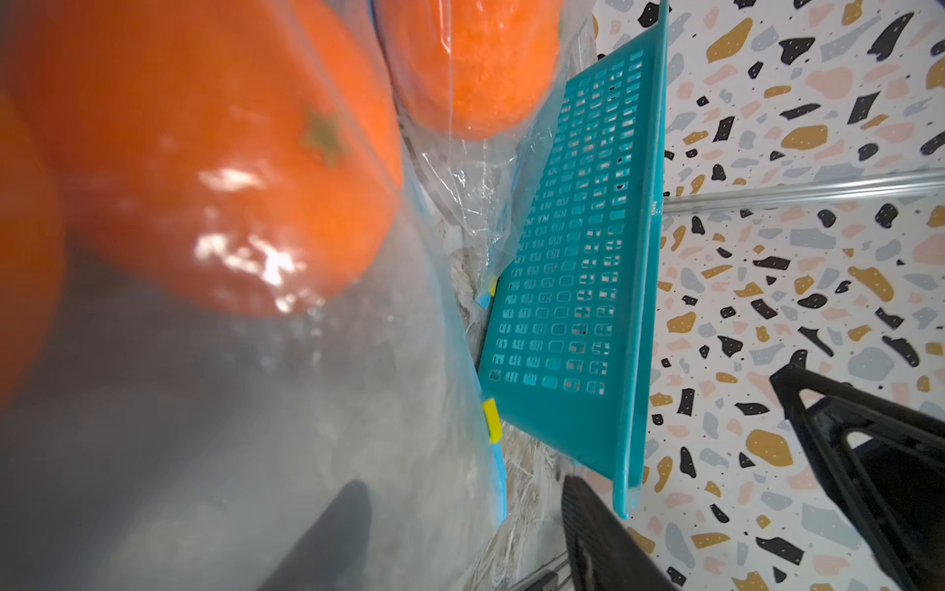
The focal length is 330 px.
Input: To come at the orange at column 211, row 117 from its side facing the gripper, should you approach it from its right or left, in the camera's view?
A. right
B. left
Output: A.
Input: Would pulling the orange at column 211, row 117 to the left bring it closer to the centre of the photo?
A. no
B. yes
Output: A.
